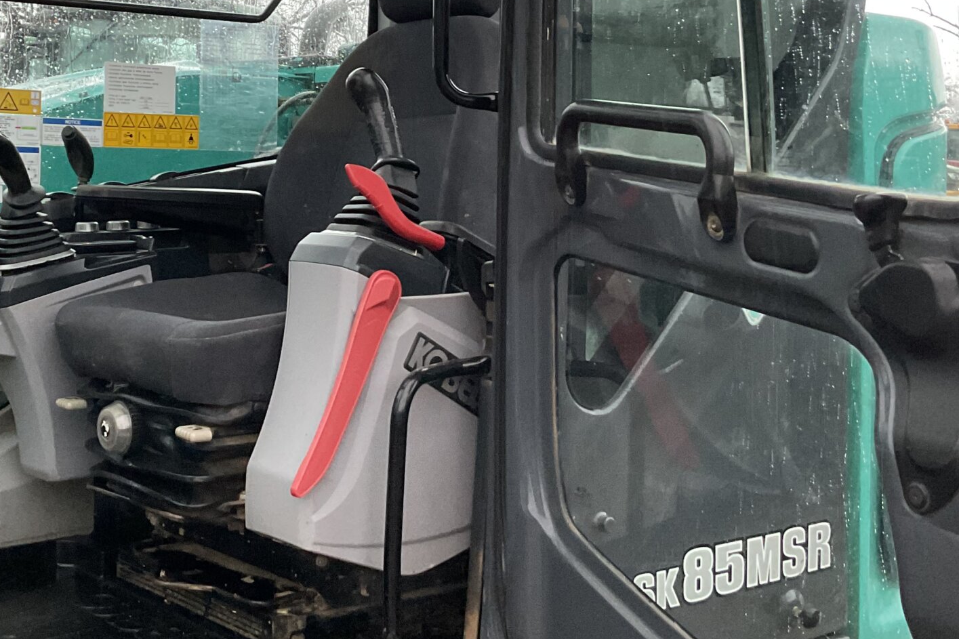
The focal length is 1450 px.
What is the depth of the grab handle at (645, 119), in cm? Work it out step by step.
Endpoints: (556, 150), (733, 179)
Physical size ~ 20.2 cm
Size in the image = sqrt((733 - 556)**2 + (179 - 150)**2) = 179 px
Distance = focal length * physical size / size in the image = 1450 * 20.2 / 179 = 163.6 cm
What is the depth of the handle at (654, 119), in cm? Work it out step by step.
Endpoints: (555, 170), (734, 170)
Physical size ~ 20.1 cm
Size in the image = 734 - 555 = 179 px
Distance = focal length * physical size / size in the image = 1450 * 20.1 / 179 = 162.8 cm
